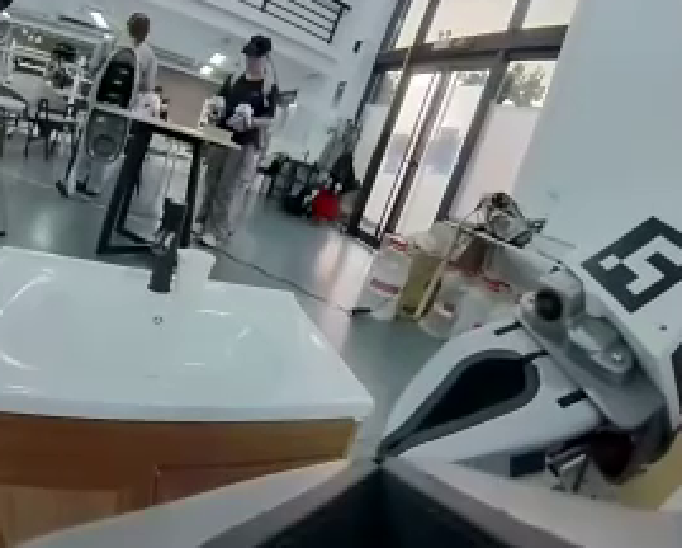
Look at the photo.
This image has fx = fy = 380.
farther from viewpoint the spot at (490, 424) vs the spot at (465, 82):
The spot at (465, 82).
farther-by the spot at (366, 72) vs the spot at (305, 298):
305 centimetres.
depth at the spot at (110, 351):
49 centimetres.
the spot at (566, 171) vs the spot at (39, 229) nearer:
The spot at (39, 229).
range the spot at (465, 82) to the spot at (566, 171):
205 centimetres.
